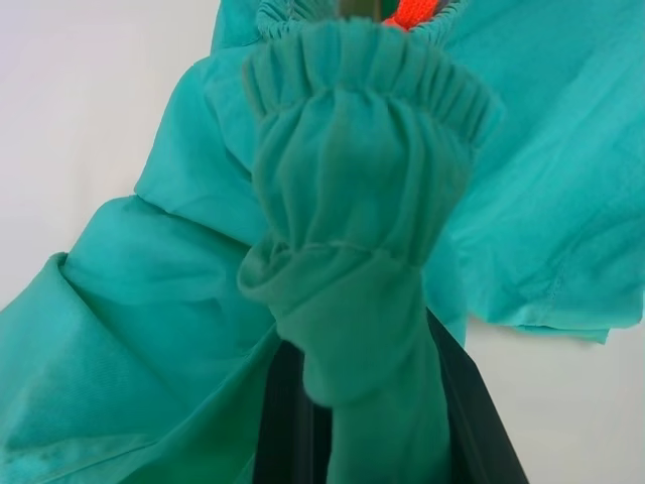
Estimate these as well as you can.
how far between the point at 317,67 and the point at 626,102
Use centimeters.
The point at 626,102 lies at a distance from the point at 317,67 of about 14.5 centimeters.

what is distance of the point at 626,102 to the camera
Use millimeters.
The distance between the lens and the point at 626,102 is 146 millimeters.

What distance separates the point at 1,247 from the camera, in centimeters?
The range from the camera to the point at 1,247 is 21.2 centimeters.

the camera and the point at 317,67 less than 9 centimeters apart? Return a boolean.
true

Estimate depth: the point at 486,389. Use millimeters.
The distance from the camera to the point at 486,389 is 65 millimeters.

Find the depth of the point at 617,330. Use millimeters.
The depth of the point at 617,330 is 174 millimeters.

